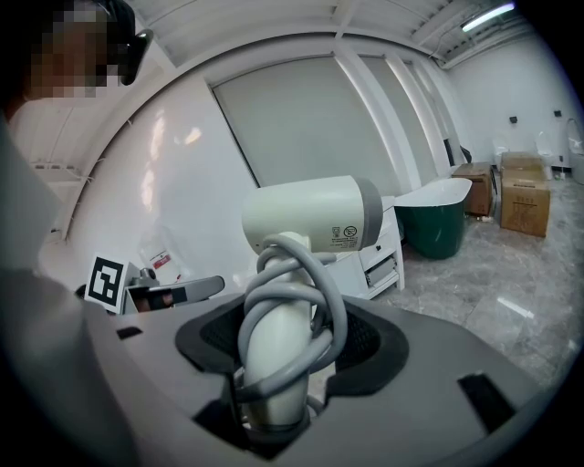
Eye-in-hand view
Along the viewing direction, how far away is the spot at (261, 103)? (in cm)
Estimated at 109.6 centimeters.
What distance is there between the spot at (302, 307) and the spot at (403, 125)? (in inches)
Best guess: 89.1 inches.
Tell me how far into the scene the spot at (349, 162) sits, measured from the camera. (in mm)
Roughly 1309 millimeters.
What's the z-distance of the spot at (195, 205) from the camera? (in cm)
107.3 centimeters from the camera.
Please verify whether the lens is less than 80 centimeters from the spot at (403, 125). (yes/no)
No
